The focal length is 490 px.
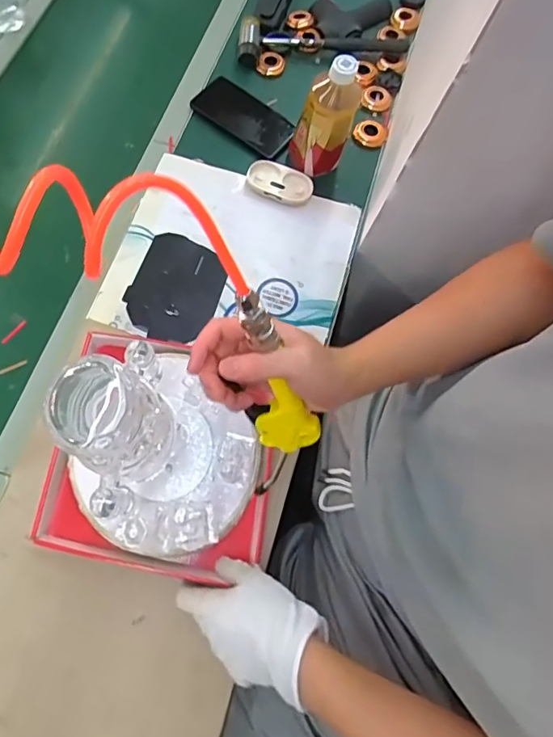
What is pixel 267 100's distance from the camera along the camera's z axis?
74.0cm

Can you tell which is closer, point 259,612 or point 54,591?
point 259,612

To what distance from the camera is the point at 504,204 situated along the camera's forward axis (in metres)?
0.54

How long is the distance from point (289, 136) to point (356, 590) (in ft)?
1.91

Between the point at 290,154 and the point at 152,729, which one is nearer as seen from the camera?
the point at 152,729

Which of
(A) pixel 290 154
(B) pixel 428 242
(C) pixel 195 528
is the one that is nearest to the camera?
(C) pixel 195 528

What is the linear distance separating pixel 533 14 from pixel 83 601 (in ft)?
2.17

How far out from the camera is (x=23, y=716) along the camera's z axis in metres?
0.53

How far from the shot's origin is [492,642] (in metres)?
0.35

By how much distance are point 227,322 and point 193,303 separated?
26.2 centimetres

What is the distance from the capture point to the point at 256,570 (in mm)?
526

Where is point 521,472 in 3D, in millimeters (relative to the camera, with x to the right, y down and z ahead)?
(139, 54, 331)

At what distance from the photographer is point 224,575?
54.8 cm

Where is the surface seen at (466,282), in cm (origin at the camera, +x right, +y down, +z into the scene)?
(15.1, -7.7, 42.4)

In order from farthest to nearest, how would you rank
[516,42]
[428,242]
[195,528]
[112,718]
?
[428,242], [112,718], [195,528], [516,42]

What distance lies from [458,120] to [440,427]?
0.27 meters

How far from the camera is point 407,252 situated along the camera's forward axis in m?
0.67

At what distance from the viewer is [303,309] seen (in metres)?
0.66

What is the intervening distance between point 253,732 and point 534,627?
372 millimetres

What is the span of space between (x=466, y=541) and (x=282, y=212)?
0.47 metres

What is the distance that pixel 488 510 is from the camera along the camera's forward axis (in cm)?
35.4

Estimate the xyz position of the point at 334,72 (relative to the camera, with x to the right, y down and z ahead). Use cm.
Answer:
(6.7, -34.8, 53.4)

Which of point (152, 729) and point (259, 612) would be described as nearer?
point (259, 612)
